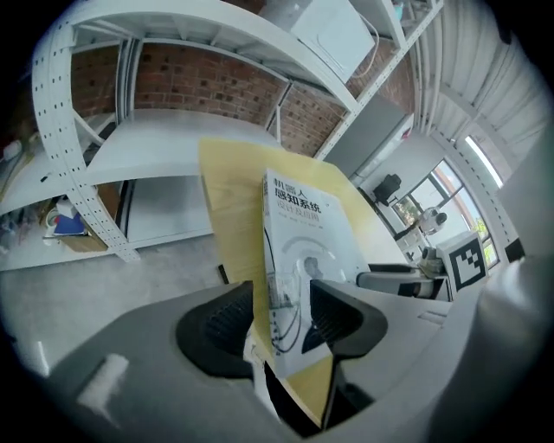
Operator: Which of these is closer to the viewer: point x=251, y=219 or point x=160, y=201? Format: JSON
Robot: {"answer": "point x=251, y=219"}
Operator: For point x=341, y=113 and point x=219, y=111, which is farther from the camera? Format: JSON
Robot: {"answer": "point x=341, y=113"}
Operator: Quick one: depth of point x=282, y=279 in centimetres? A rough figure will do. Format: JSON
Robot: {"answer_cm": 13}
Operator: Tell me the distance from the viewpoint to point x=397, y=211. Use centimetres. A rough figure will do. Format: JSON
Robot: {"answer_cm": 297}
Operator: what's the real distance point x=397, y=211 to point x=219, y=111
Use centimetres. A rough figure will do. Format: JSON
Robot: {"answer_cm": 446}
Operator: Between point x=251, y=219 and point x=160, y=201, how far is it in centimetres? A rough figure will do. Format: JSON
Robot: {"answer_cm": 72}
Operator: What depth would a depth sensor at the camera report for point x=164, y=269 in centimetres? A rough figure will do. Format: JSON
Robot: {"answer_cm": 56}
